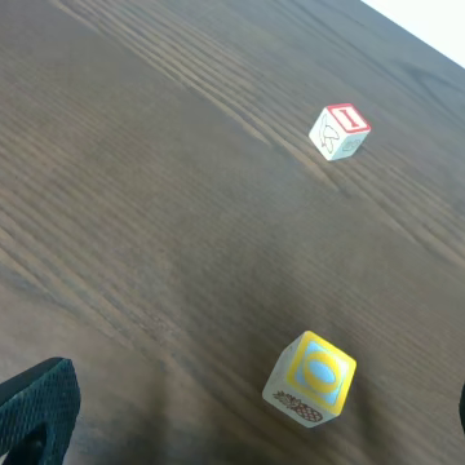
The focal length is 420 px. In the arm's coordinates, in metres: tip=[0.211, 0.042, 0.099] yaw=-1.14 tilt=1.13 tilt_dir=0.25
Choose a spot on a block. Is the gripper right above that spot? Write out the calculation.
Block: at (310, 379)
Spot straight below the gripper: (169, 456)
Error right in the image ≈ 0.054 m
Error up in the image ≈ 0.031 m
Image right, in the arm's axes = (cos(yaw), sin(yaw)) = (cos(-1.14), sin(-1.14)) = (0.418, -0.909)
Image up, in the arm's axes = (-sin(yaw), cos(yaw)) = (0.909, 0.418)
Move = error right * image right + error up * image up = 0.054 * (0.418, -0.909) + 0.031 * (0.909, 0.418) = (0.051, -0.036) m
Goal = tip + move = (0.211, 0.042) + (0.051, -0.036) = (0.262, 0.006) m
Length of the move = sqrt(0.051^2 + (-0.036)^2) = 0.062 m
Lined up (within 0.02 m)? 0.062 >= 0.02, so no
